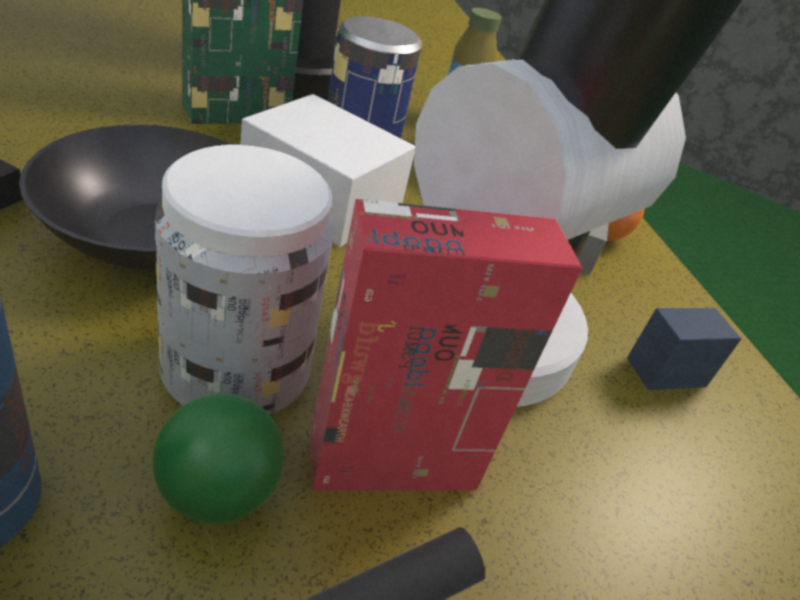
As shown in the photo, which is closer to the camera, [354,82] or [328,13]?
[354,82]

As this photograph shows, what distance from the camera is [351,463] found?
0.338 metres

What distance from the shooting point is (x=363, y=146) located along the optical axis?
52.0 centimetres

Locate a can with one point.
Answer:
(375, 71)

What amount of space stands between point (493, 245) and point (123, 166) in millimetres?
346

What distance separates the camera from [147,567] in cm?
30.3

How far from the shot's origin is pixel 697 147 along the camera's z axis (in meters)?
2.912

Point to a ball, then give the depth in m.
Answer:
(218, 458), 0.290 m

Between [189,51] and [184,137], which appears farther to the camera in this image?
[189,51]

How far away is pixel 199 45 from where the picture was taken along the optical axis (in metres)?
0.572

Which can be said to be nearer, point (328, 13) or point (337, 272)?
point (337, 272)

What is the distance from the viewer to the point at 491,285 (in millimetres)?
272

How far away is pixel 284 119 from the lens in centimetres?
52.7

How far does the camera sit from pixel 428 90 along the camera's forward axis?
2.595ft

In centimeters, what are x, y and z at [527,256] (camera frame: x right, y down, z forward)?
(5.1, -1.7, 27.0)

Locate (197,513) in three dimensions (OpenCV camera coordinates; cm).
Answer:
(-8.9, 9.4, 29.7)

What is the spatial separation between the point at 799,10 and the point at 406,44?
2.586 metres

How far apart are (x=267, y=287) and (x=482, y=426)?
125 millimetres

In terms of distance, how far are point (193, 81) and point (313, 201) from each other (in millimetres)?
335
